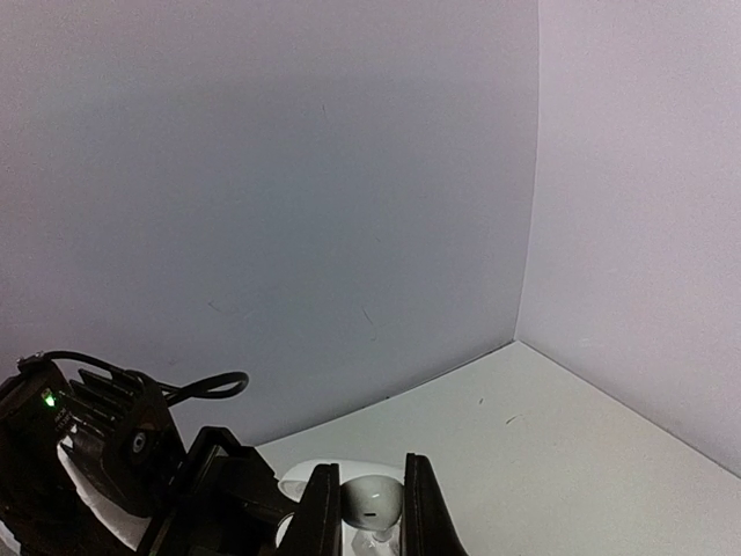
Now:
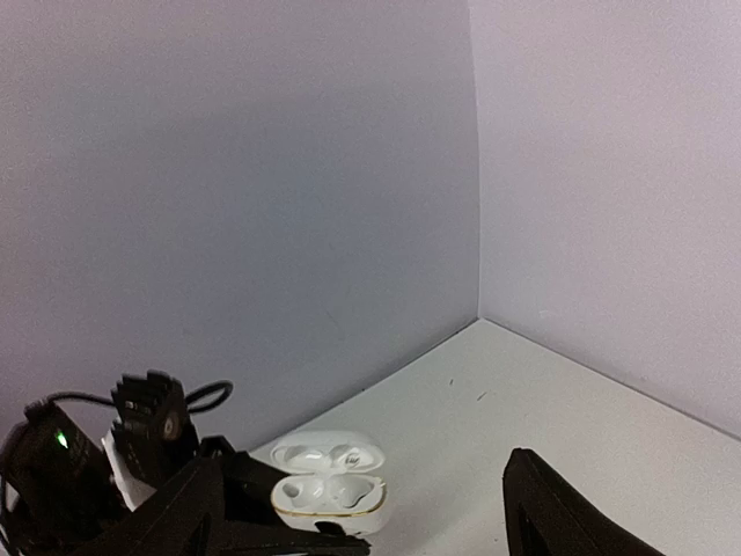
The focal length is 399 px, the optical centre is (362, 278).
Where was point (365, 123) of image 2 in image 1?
[428, 118]
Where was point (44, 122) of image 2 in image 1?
[97, 65]
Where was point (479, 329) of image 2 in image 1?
[516, 351]
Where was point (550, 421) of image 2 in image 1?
[580, 453]
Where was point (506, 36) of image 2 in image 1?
[576, 50]
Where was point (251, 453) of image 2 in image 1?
[262, 449]
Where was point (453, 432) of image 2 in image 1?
[478, 453]
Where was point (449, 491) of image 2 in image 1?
[467, 515]
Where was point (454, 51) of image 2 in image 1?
[523, 60]
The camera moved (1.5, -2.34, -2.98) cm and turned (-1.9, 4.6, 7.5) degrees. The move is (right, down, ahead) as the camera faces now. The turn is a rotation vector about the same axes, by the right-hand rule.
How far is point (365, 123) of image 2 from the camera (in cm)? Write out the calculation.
Same point in image 1: (428, 118)
Lens distortion: too large to triangulate
Depth ≈ 53.9 cm
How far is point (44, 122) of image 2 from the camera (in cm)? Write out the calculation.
Same point in image 1: (97, 65)
Lens distortion: too large to triangulate
Depth ≈ 29.8 cm
